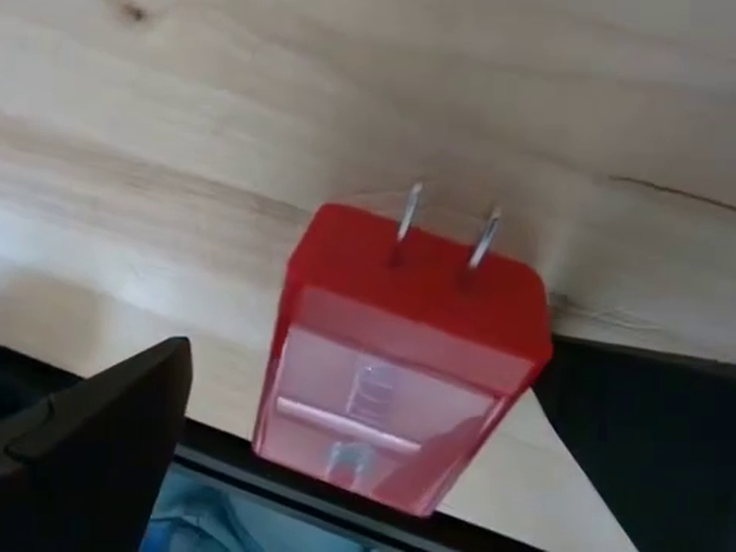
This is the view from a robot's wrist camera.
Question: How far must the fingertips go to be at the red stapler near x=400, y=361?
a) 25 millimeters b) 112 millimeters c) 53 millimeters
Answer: a

